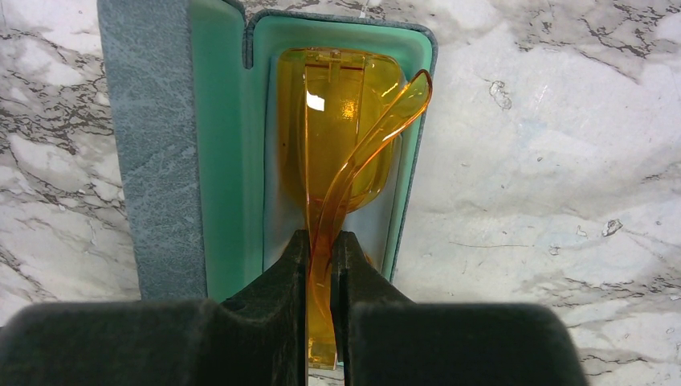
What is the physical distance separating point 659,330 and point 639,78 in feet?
0.41

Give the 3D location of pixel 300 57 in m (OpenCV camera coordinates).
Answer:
(-0.015, -0.047, 0.119)

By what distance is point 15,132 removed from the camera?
16.6 centimetres

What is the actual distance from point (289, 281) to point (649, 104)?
5.83 inches

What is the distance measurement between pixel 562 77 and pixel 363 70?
0.08 metres

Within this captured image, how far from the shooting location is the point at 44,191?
7.01 inches

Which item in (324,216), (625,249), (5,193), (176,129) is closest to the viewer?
(176,129)

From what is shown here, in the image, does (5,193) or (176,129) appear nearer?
(176,129)

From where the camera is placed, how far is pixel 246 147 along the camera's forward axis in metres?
0.13

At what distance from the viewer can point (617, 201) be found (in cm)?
14.7

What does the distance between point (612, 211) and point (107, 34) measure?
0.18 meters

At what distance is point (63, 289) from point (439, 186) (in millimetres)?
223

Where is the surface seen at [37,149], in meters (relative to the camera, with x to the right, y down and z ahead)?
(-0.150, -0.023, 0.169)

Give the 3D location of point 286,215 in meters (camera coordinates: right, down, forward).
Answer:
(-0.025, 0.009, 0.154)

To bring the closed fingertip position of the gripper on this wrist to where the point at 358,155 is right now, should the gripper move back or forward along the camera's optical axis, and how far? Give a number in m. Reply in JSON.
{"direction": "back", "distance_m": 0.028}

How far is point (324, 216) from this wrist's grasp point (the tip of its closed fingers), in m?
0.03

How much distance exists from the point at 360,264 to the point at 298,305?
34 mm

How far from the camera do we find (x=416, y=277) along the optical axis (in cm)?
17.3

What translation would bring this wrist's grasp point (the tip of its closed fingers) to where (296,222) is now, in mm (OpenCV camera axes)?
(-14, -6, 6)

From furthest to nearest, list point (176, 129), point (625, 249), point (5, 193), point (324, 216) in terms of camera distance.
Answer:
point (5, 193)
point (625, 249)
point (324, 216)
point (176, 129)

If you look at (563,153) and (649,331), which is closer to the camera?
(563,153)

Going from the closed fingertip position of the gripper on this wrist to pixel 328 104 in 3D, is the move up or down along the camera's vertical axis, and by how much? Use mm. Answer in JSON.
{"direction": "up", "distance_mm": 50}

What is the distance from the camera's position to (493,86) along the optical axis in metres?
0.14

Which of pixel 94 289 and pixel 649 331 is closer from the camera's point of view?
pixel 649 331

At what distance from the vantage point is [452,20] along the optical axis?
0.13m

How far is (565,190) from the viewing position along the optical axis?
0.483 feet

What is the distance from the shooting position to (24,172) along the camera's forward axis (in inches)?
6.88
